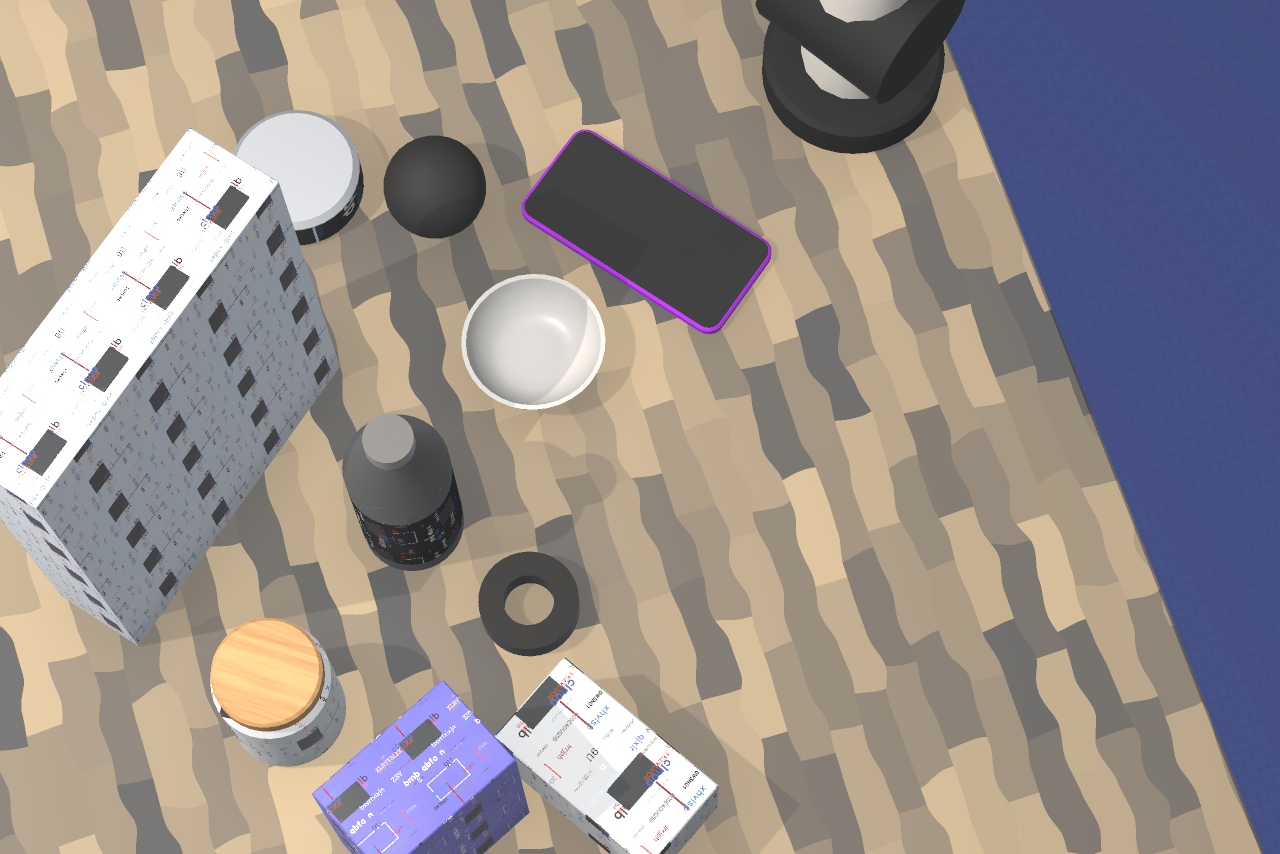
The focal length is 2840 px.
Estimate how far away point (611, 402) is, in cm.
183.0
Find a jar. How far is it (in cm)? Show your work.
Pixel: (278, 692)
Edge pixels: (224, 719), (331, 665)
Span in the image = √((331 - 224)² + (719 - 665)²) = 120 px
Real span ≈ 7.1 cm
Depth = focal length × real span / span in the image = 2840 × 7.1 / 120 = 168.0 cm
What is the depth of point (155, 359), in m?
1.533
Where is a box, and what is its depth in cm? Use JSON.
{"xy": [426, 785], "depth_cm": 159.0}
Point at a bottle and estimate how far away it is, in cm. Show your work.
Pixel: (404, 491)
Edge pixels: (354, 508), (454, 475)
Span in the image = √((454 - 354)² + (508 - 475)²) = 105 px
Real span ≈ 6.2 cm
Depth = focal length × real span / span in the image = 2840 × 6.2 / 105 = 167.7 cm
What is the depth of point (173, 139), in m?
1.892
